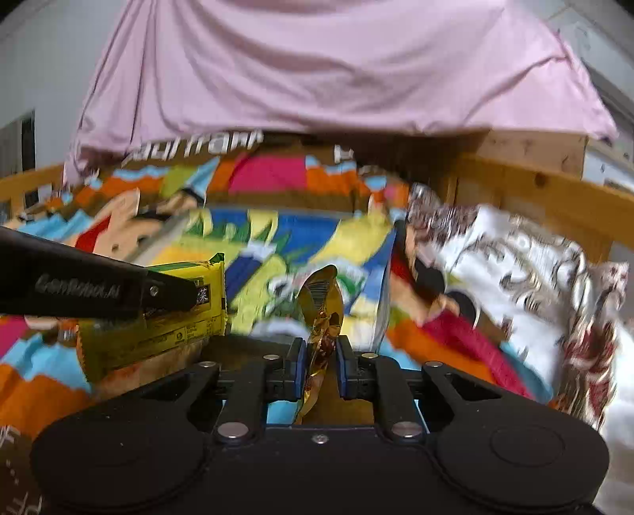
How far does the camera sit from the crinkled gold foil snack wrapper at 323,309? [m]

0.14 metres or so.

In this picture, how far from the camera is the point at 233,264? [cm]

It's about 38 centimetres away.

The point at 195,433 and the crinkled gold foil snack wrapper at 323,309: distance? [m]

Best guess: 0.10 metres.

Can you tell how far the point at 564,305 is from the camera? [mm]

It's 202 millimetres away.

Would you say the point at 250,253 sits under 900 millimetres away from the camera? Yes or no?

Yes.

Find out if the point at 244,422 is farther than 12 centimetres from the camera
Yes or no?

No.

